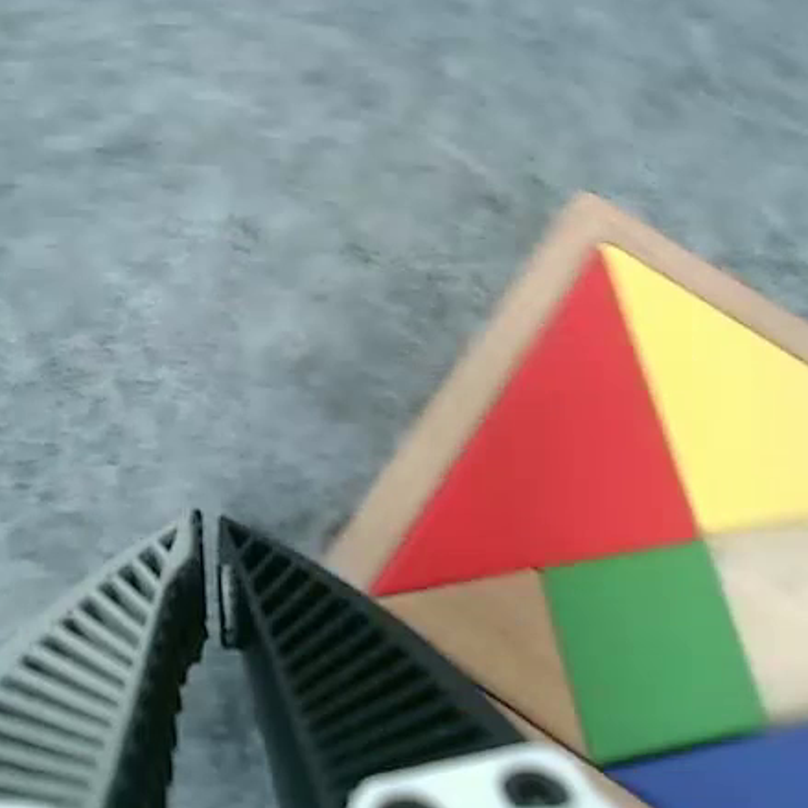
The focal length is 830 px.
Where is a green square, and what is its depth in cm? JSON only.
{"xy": [659, 676], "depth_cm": 15.3}
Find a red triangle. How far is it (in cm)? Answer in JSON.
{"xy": [564, 475], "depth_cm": 16.5}
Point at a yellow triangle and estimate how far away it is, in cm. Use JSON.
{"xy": [773, 442], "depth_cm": 17.0}
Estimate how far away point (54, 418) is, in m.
0.167
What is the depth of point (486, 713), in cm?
8.8
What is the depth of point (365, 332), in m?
0.177
